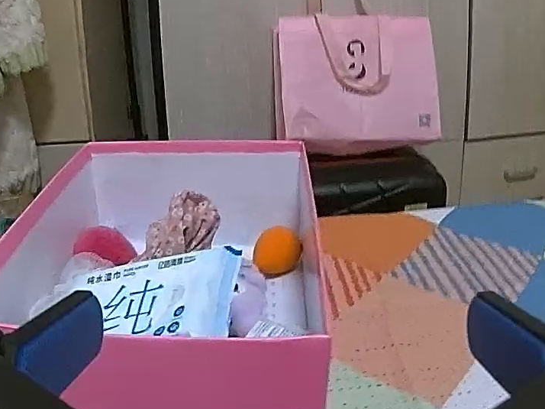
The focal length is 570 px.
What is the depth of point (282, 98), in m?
1.08
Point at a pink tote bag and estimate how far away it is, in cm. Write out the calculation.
Pixel: (355, 82)
Endpoints: (274, 52), (431, 40)
Size in the image = sqrt((431 - 274)^2 + (52 - 40)^2) = 157 px
True size ≈ 32.1 cm
Distance from the camera = focal length * true size / size in the image = 570 * 32.1 / 157 = 116.5 cm
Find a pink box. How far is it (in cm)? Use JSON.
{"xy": [164, 393], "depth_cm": 26.2}
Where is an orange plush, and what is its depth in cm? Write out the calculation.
Pixel: (278, 248)
Endpoints: (260, 234), (293, 267)
Size in the image = sqrt((293 - 260)^2 + (267 - 234)^2) = 47 px
True size ≈ 4.1 cm
Distance from the camera = focal length * true size / size in the image = 570 * 4.1 / 47 = 49.7 cm
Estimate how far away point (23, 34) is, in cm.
102.7
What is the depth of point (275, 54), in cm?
113.3
